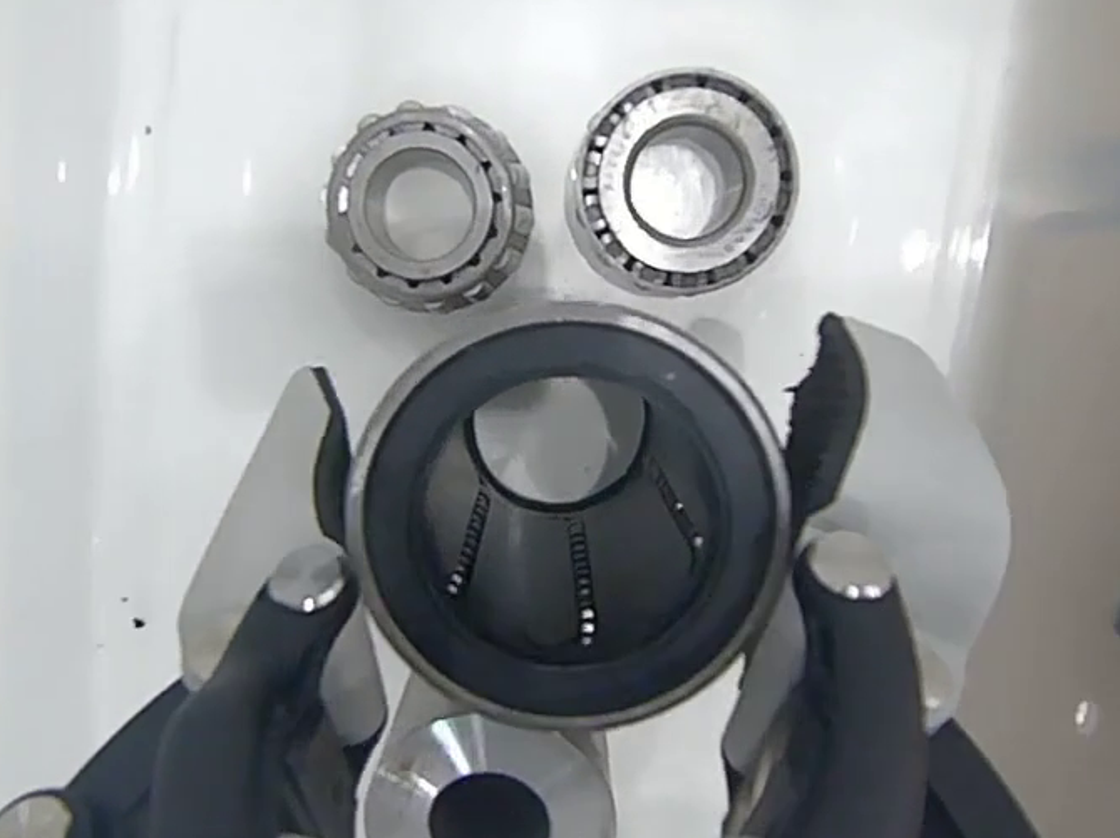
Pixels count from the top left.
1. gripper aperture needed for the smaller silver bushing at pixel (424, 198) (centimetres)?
The estimated width of the smaller silver bushing at pixel (424, 198) is 3.6 centimetres.
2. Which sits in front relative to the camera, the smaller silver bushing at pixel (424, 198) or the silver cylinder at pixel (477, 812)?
Comparing the smaller silver bushing at pixel (424, 198) and the silver cylinder at pixel (477, 812), the smaller distance from the camera belongs to the silver cylinder.
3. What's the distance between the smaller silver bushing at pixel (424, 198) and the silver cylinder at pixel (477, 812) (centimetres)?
The silver cylinder at pixel (477, 812) lies at a distance from the smaller silver bushing at pixel (424, 198) of about 10.2 centimetres.
